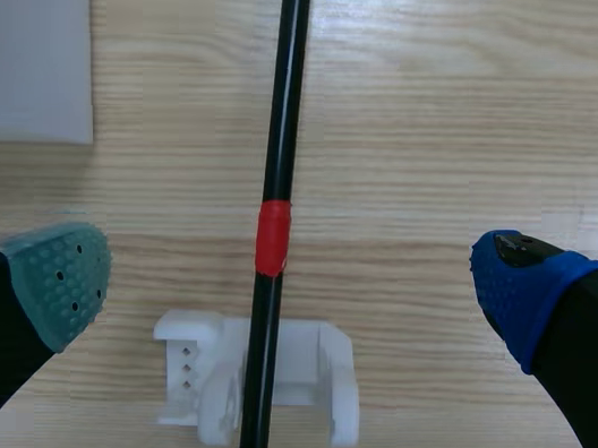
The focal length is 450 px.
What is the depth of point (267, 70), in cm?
20.5
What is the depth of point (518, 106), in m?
0.209
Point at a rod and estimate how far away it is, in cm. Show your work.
Pixel: (280, 130)
Edge pixels: (258, 230), (287, 233)
Size in pixels = √((287 − 258)² + (233 − 230)²) = 29 px
Real size ≈ 1.2 cm
Depth = focal length × real size ÷ size in pixels = 450 × 1.2 ÷ 29 = 18.6 cm
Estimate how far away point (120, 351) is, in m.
0.216
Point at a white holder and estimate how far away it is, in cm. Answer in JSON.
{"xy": [299, 365], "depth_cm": 20.3}
